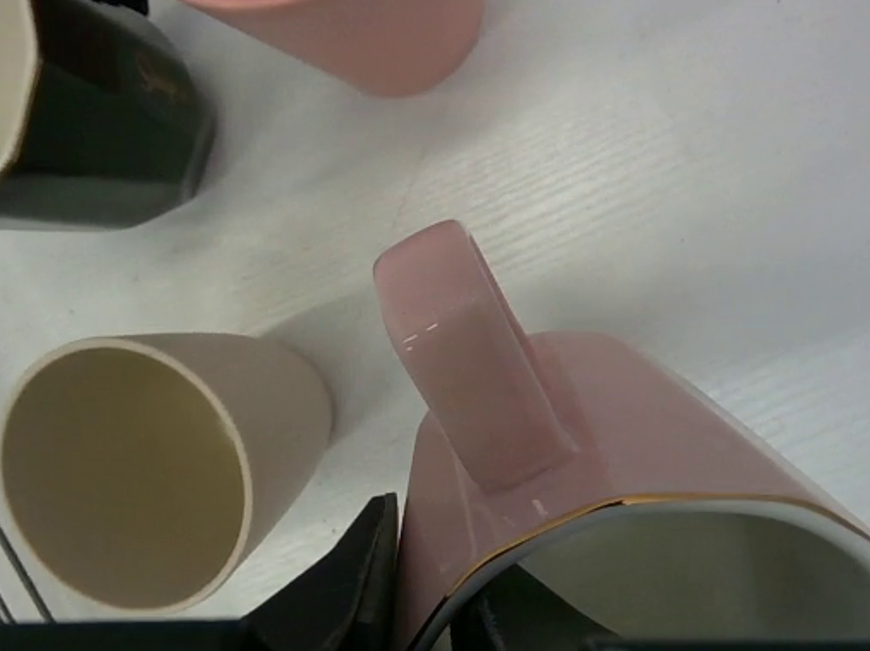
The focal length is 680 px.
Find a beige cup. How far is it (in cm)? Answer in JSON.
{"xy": [159, 452], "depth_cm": 24.2}
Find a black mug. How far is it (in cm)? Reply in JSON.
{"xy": [28, 105], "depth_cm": 15.9}
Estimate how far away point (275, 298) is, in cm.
27.3
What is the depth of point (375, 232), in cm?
26.1
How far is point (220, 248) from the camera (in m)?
0.273
